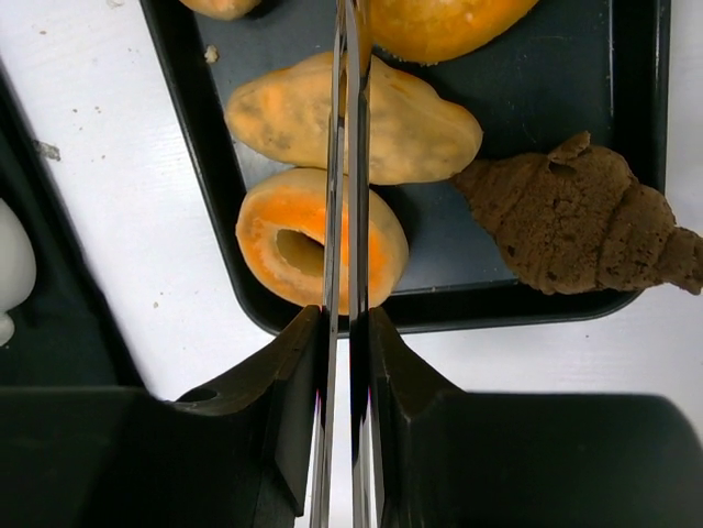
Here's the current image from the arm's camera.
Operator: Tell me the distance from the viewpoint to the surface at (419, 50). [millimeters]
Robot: Around 188 mm
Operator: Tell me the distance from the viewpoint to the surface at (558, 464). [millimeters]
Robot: Around 30 mm
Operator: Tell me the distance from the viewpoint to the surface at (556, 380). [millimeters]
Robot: Around 277 mm
